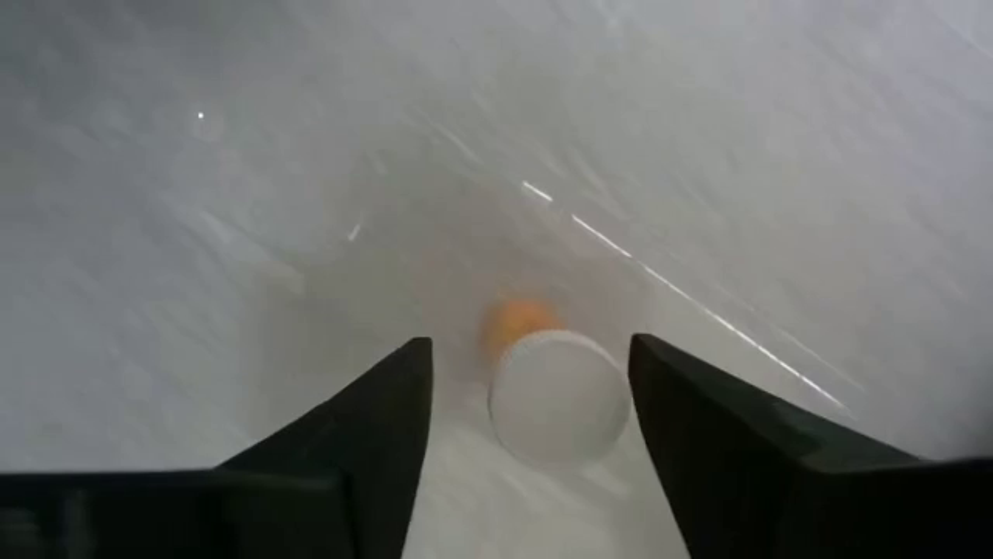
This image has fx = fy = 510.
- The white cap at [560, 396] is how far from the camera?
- Estimated at 9.5 cm.
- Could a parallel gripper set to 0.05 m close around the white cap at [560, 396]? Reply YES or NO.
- YES
